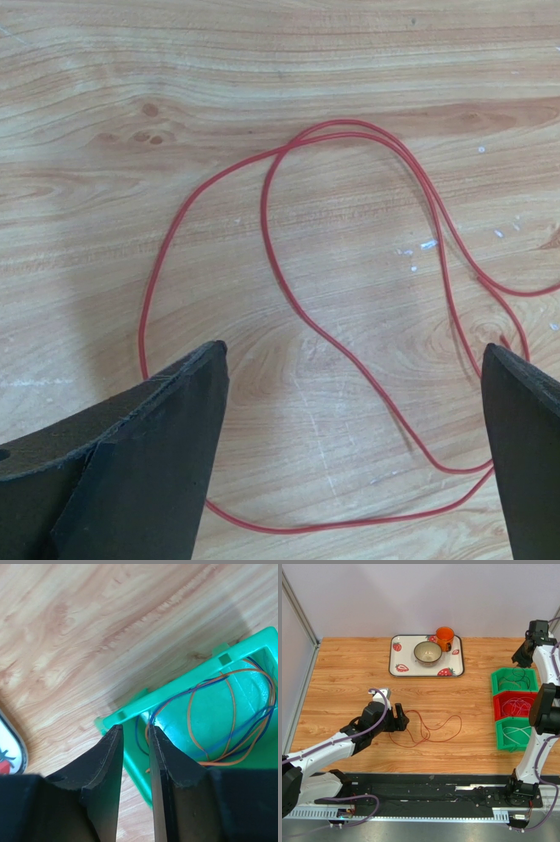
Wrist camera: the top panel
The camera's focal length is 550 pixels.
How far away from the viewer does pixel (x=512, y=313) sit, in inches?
9.8 inches.
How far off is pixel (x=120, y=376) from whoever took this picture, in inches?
8.1 inches.
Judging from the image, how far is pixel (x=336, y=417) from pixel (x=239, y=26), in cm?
16.2 centimetres.
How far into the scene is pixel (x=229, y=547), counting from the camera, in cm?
21.1 centimetres.
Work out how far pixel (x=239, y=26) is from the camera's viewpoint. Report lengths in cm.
22.3 centimetres.
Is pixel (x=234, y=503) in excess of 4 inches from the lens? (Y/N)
Y.
